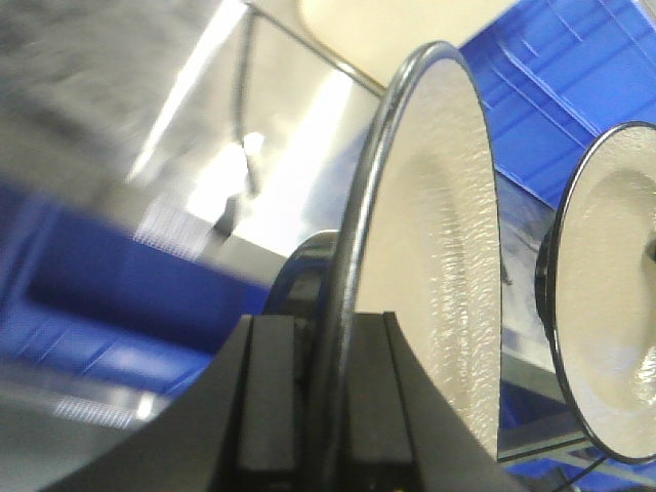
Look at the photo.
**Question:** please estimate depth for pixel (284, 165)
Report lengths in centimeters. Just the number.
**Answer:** 55.3

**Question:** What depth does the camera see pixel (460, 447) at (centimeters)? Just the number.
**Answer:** 7.2

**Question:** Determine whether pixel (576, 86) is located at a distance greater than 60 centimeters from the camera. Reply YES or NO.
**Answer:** YES.

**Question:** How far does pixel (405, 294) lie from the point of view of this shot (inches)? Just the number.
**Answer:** 8.0

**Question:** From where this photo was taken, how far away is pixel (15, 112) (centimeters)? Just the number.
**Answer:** 37.2

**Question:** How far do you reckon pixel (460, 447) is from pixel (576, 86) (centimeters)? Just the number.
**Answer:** 85.1

